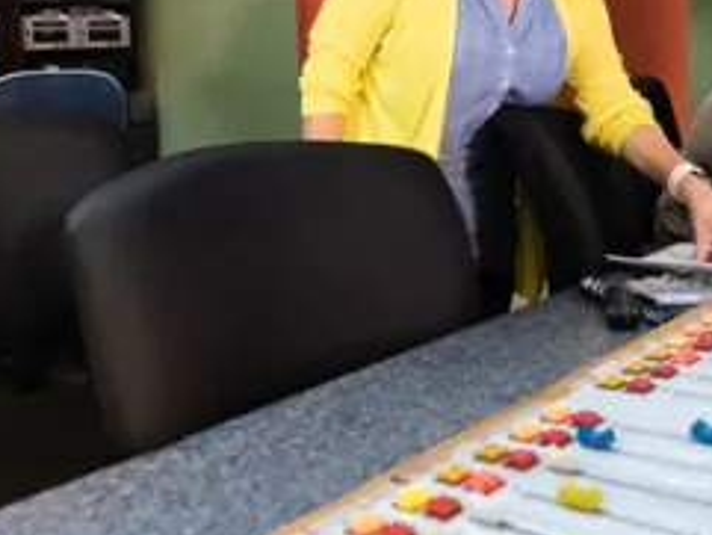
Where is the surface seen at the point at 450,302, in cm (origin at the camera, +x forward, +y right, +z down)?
(115, 11, 4)

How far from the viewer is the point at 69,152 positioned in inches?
73.5

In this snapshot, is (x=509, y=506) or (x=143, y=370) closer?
(x=509, y=506)

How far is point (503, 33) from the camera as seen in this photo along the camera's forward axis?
1609mm

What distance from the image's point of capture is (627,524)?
49 cm

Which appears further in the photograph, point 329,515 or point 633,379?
point 633,379

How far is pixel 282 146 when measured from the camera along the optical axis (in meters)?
1.10

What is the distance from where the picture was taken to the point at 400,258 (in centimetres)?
112

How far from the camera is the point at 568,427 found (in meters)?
0.62

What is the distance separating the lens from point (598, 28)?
1674 mm

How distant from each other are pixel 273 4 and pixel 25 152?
2.44 meters

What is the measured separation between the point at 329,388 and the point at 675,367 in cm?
29

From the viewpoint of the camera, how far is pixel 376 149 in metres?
1.16

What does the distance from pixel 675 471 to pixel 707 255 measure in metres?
0.66

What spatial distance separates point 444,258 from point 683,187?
0.37m

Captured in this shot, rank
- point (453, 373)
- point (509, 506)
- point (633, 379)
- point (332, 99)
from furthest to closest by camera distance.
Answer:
point (332, 99) > point (453, 373) > point (633, 379) > point (509, 506)

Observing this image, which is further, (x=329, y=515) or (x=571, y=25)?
(x=571, y=25)

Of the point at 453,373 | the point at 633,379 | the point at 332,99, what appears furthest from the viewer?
the point at 332,99

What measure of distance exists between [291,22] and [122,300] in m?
3.29

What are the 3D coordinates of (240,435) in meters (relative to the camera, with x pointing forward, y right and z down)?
(0.78, -0.08, 0.12)

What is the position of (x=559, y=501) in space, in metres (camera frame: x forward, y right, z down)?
(0.52, 0.10, 0.12)

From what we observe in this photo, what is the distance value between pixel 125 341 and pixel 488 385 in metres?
0.30

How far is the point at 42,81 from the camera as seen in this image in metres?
3.72
